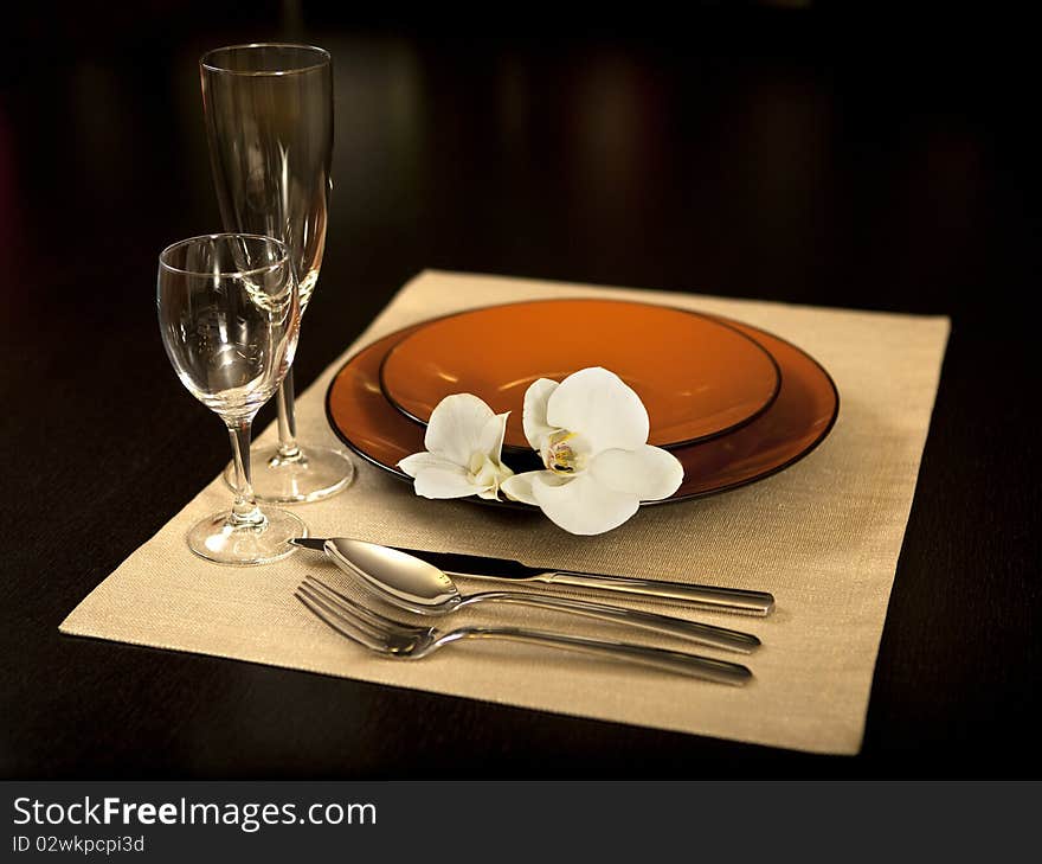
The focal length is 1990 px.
The camera sees the fork at <436, 639> at a depth of 843mm.
The estimated depth of the silverware at <581, 580> from the camera is 884mm.
Going straight from the fork at <436, 639> to the spoon at <446, 597> covers 29mm.
Taking depth into account, the tall champagne flute at <277, 204> and the beige linen placemat at <686, 542> are 252mm apart.
The spot at pixel <695, 551> and the brown plate at <699, 461> are 56mm apart.
